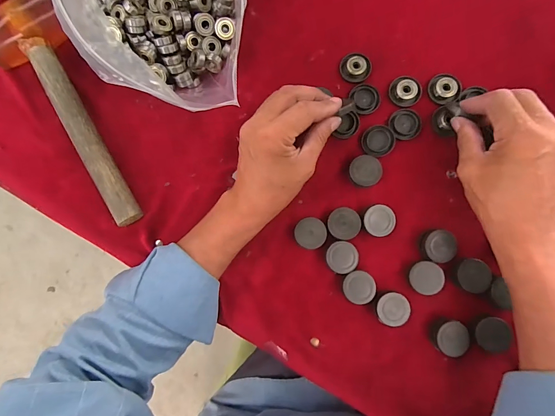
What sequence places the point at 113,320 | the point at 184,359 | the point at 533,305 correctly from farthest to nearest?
the point at 184,359
the point at 113,320
the point at 533,305

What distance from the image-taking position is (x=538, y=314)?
0.268 metres

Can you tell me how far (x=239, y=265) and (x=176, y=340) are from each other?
0.095 m

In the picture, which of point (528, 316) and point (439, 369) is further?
point (439, 369)

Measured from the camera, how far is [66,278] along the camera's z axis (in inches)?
44.12

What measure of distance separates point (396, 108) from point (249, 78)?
166 mm

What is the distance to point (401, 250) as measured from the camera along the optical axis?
358mm

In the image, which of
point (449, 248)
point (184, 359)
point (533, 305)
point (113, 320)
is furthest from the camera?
point (184, 359)

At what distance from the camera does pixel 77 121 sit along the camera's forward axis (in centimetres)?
35.3

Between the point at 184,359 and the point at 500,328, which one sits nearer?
the point at 500,328

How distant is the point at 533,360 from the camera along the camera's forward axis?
10.88 inches

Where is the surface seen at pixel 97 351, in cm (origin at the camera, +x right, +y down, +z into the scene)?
(-15.7, 12.5, 29.0)

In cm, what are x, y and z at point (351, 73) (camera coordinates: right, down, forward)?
(8.1, -14.9, 36.4)

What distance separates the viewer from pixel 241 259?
1.193ft

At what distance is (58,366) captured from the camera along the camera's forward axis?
11.02 inches

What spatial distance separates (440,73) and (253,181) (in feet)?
0.788

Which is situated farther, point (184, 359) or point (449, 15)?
point (184, 359)

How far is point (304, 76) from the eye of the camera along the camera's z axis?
377 millimetres

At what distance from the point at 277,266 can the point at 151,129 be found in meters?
0.212

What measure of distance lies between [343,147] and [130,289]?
0.257 meters

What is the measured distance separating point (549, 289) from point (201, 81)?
0.375 meters

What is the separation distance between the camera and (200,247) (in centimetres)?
31.7

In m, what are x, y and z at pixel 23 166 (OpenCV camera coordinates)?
(-0.296, -0.049, 0.376)
